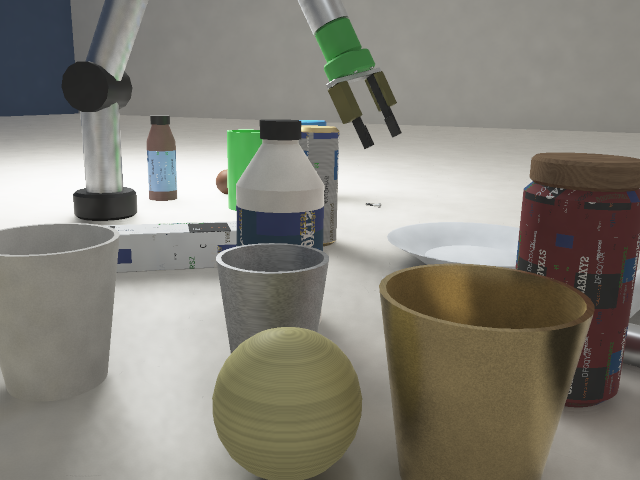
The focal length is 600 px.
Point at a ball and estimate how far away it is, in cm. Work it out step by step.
Location: (287, 404)
Endpoints: (212, 403), (361, 403)
Span in pixels = 361 - 212 = 149 px
Actual span ≈ 6.4 cm
Depth = focal length × actual span / span in pixels = 600 × 6.4 / 149 = 25.8 cm
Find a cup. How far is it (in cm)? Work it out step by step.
Location: (477, 373)
Endpoints: (388, 372), (574, 372)
Span in pixels = 574 - 388 = 186 px
Actual span ≈ 7.4 cm
Depth = focal length × actual span / span in pixels = 600 × 7.4 / 186 = 23.9 cm
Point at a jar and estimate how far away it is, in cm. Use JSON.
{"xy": [586, 252], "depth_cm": 31.5}
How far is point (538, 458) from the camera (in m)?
0.24
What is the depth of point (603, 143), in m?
2.37
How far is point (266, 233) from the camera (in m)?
0.42
